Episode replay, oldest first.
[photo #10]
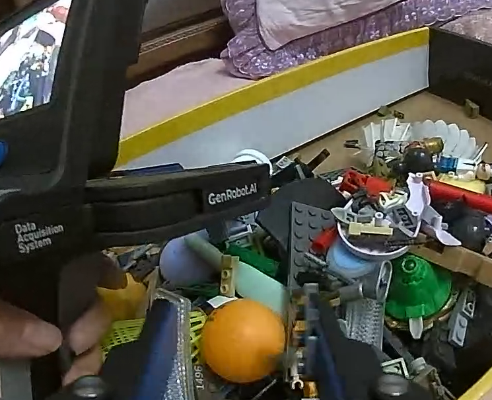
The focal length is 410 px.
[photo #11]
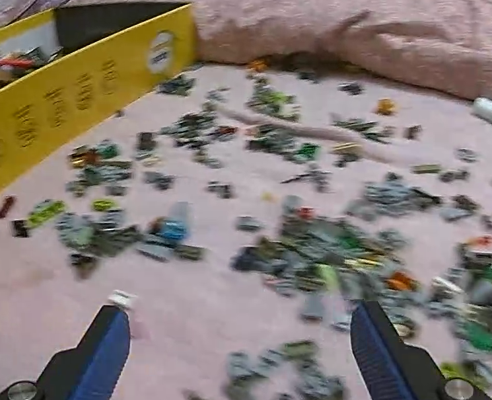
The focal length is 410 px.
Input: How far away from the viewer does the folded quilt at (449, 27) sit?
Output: 421 millimeters
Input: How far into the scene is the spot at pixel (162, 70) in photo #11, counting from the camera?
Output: 497 millimeters
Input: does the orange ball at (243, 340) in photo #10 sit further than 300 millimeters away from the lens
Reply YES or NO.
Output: NO
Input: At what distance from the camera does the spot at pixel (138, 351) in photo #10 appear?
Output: 96 millimeters
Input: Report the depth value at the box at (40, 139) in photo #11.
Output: 354 millimeters
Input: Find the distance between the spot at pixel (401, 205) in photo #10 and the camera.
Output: 200 millimeters
